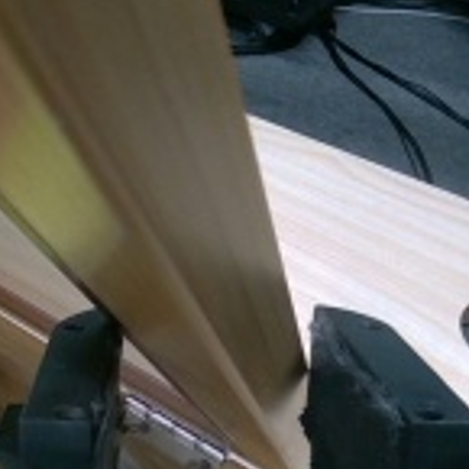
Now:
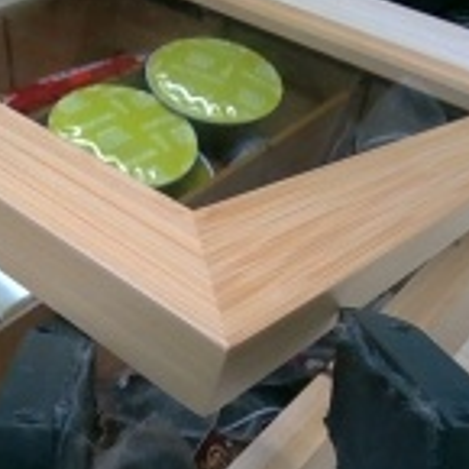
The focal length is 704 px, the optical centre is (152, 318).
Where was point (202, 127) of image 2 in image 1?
out of view
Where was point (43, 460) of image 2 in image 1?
on the gripper
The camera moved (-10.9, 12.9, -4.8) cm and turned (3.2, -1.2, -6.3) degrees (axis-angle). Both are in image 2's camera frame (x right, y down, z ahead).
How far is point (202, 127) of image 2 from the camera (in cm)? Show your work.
Match in image 1: out of view, so can't triangulate
Depth ≈ 25.9 cm
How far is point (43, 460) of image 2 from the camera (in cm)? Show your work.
Match in image 1: it moves with the camera, so can't triangulate
Depth ≈ 7.0 cm
